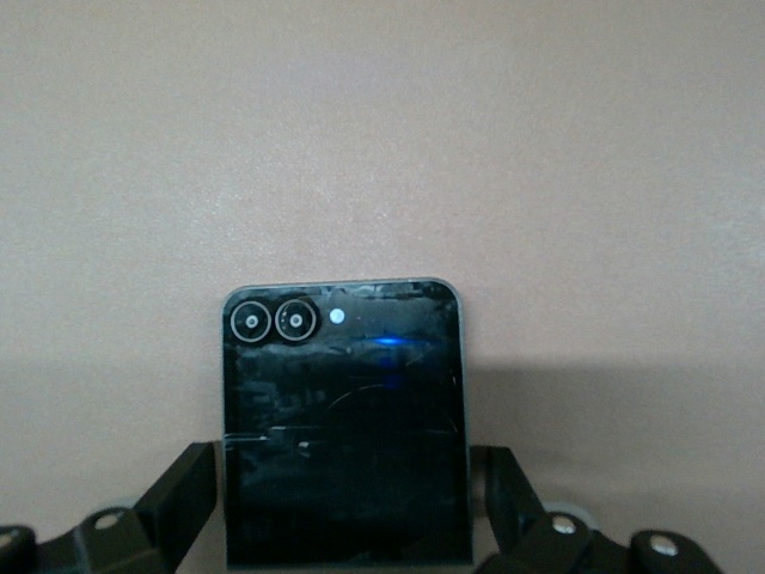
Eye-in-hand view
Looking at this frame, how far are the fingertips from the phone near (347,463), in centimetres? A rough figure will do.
About 3 cm

